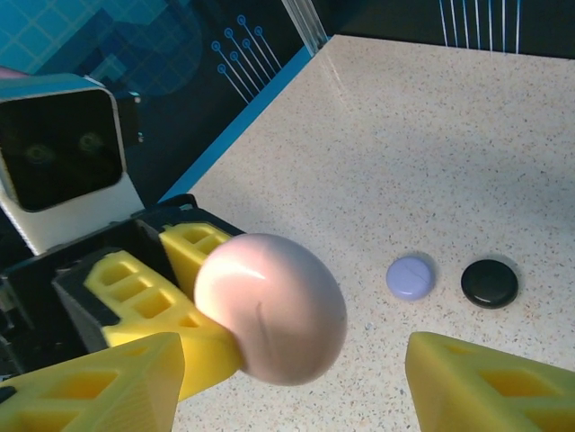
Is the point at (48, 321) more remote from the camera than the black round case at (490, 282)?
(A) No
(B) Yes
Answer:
(A) No
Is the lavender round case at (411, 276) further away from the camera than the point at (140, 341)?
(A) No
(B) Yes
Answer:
(B) Yes
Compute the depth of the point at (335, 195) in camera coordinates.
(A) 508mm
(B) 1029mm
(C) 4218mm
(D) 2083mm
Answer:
(A) 508mm
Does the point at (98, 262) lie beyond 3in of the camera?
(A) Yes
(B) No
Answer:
(A) Yes
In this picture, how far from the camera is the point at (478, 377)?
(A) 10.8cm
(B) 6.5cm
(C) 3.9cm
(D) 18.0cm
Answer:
(B) 6.5cm
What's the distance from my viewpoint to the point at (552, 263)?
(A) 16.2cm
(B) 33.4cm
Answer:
(B) 33.4cm
